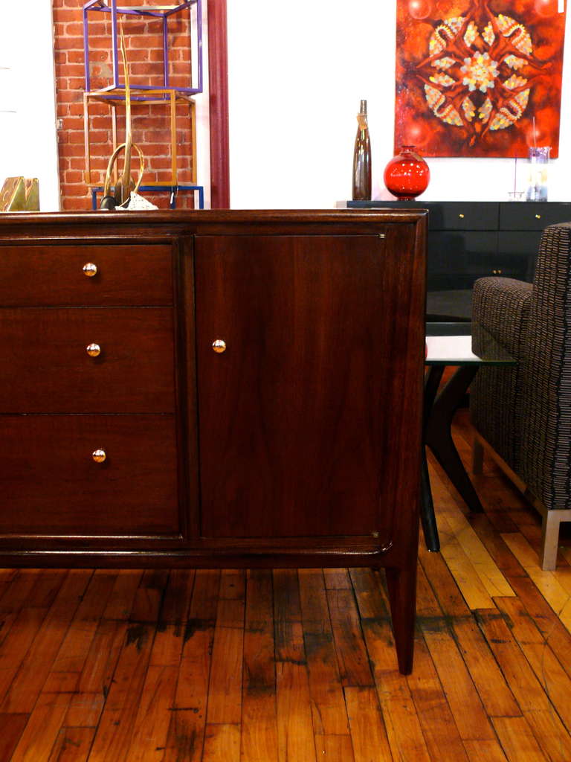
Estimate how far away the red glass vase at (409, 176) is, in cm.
430.9
